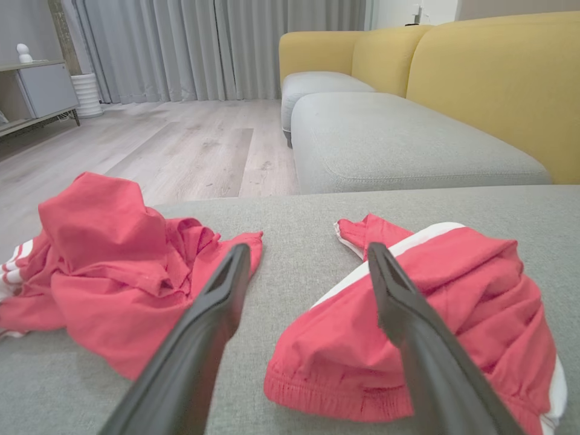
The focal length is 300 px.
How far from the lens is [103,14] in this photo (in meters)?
3.088

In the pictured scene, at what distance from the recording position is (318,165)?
740 mm

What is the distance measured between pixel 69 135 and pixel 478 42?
2678mm

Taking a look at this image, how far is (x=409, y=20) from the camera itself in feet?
6.929

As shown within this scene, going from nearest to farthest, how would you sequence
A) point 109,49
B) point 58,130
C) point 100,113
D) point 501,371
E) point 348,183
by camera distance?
point 501,371 → point 348,183 → point 58,130 → point 100,113 → point 109,49

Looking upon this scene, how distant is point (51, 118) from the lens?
104.19 inches

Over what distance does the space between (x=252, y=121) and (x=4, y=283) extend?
245.5 centimetres

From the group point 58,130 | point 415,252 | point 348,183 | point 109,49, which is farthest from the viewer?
point 109,49

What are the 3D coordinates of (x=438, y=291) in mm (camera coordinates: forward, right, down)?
(176, 93, 46)

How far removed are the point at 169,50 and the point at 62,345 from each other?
147.73 inches

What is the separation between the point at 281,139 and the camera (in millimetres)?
2072

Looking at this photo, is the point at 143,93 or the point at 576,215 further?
the point at 143,93

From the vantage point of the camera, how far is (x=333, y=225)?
0.365 metres

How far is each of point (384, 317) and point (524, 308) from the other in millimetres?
149

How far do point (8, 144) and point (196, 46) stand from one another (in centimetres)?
200.6

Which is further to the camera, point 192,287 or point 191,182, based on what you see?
point 191,182

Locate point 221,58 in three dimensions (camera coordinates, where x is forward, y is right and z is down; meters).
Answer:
(3.349, -0.751, -1.752)

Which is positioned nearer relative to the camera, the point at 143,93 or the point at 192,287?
the point at 192,287

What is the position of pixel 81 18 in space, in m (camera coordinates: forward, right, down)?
(3.088, -2.123, -2.030)

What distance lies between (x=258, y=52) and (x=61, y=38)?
1.803m

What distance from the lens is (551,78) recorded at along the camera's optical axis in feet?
2.245

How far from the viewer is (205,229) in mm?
309

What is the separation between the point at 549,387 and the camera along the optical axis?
149 mm
